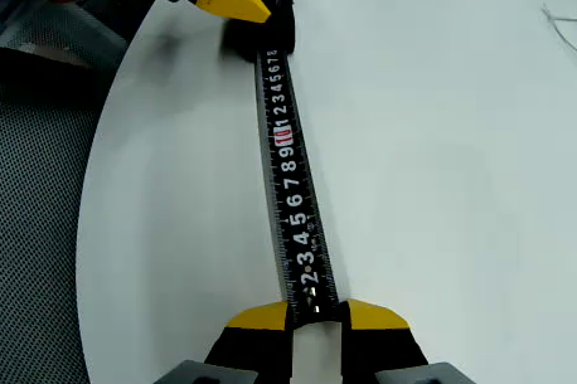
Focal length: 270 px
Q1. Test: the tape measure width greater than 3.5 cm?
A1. no

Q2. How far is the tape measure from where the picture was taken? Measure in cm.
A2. 11.4

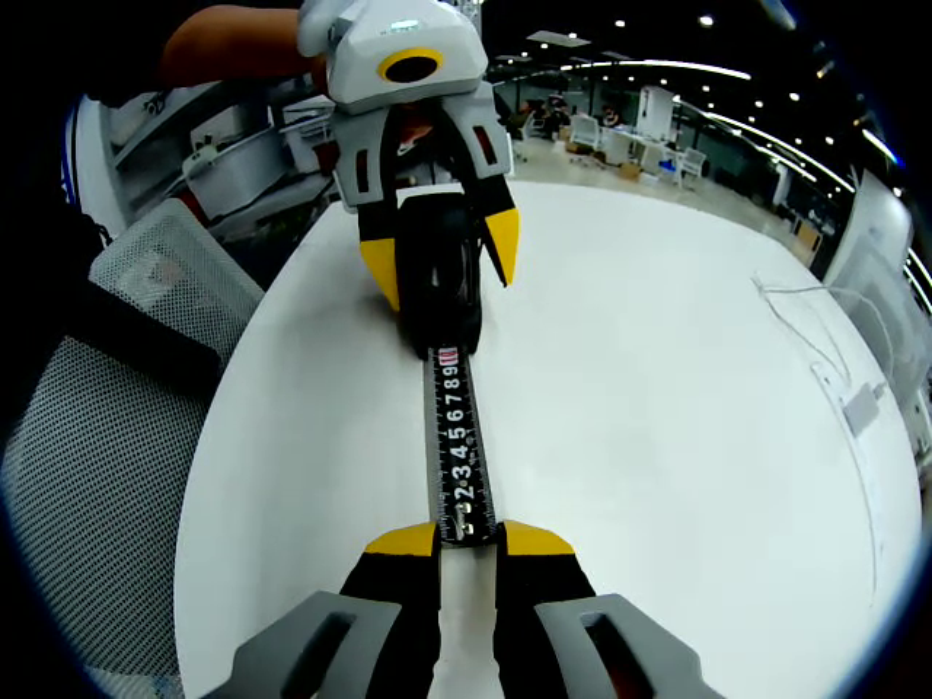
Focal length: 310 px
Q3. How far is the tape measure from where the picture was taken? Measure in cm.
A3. 14.3

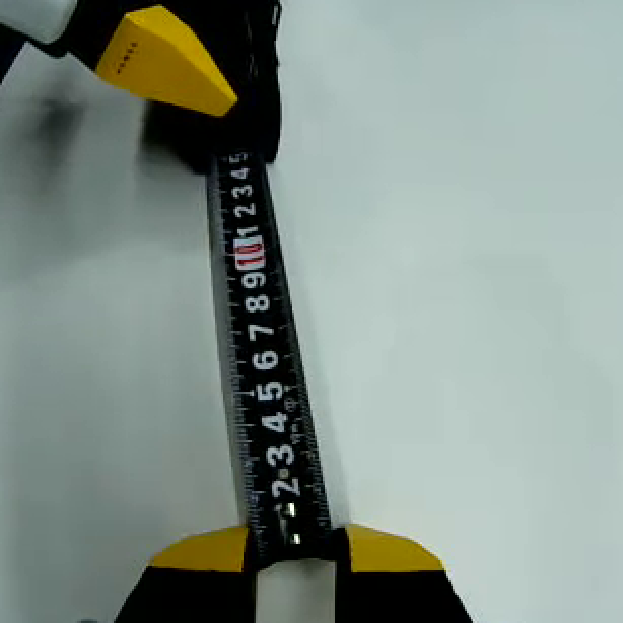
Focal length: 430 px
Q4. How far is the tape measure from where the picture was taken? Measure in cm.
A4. 11.8

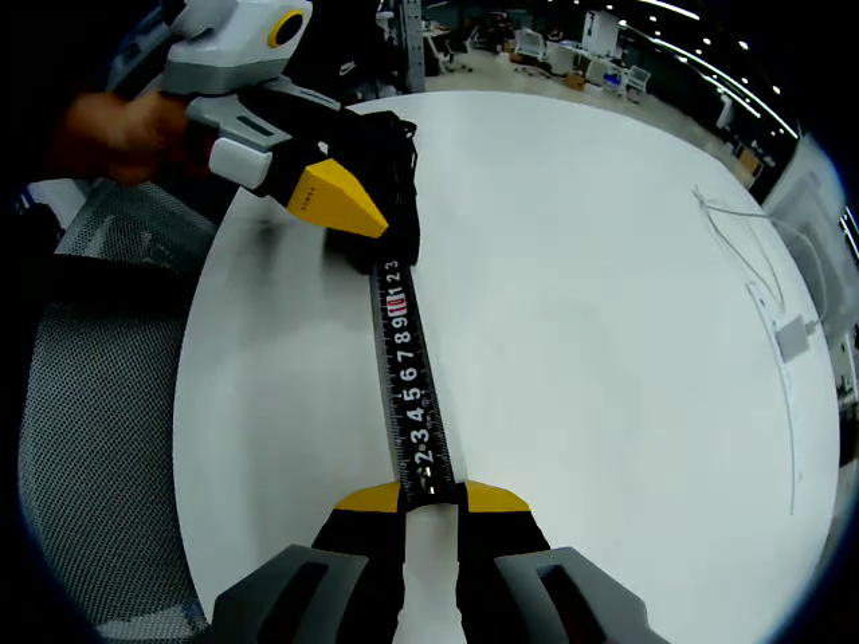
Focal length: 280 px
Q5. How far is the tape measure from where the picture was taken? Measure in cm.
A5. 11.7

